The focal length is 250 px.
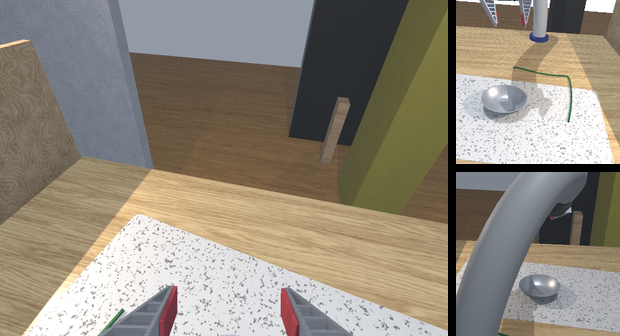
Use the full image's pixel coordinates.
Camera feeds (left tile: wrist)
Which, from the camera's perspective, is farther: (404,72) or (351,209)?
(404,72)

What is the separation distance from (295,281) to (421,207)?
1886 millimetres

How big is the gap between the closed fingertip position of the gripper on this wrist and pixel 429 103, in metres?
1.349

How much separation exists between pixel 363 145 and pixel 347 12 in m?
0.990

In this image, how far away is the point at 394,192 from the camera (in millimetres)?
1404

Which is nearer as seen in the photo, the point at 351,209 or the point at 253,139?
the point at 351,209

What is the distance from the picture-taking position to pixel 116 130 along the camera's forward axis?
1311mm

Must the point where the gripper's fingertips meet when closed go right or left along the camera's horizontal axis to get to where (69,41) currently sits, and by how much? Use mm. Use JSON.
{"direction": "left", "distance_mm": 667}

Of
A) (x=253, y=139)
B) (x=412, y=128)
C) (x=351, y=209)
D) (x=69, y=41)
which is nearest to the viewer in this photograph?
(x=351, y=209)

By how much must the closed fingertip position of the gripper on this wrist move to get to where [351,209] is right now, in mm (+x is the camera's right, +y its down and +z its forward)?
(263, 12, 379)

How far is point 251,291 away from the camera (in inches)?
15.23

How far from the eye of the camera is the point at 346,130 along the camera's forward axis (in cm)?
228.7

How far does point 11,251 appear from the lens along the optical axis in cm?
43.7

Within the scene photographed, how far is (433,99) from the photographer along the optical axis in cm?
107.5

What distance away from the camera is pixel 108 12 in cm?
95.2

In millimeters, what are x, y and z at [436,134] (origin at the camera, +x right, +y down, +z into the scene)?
(986, -154, 1159)

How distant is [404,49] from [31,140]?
150.5 centimetres

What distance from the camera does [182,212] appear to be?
1.673 ft

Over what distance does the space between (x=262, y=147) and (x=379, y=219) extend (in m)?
1.858

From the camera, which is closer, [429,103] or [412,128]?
[429,103]

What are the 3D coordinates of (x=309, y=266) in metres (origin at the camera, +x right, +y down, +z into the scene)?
(0.145, 0.166, 0.421)

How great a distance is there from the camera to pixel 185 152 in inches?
88.90

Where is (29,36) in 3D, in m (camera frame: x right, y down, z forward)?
(-0.861, -0.583, 1.103)

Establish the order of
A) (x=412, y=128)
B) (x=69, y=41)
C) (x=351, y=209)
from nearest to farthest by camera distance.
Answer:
(x=351, y=209) → (x=69, y=41) → (x=412, y=128)

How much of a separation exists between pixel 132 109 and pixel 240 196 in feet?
2.897

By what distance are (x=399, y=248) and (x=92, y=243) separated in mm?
553
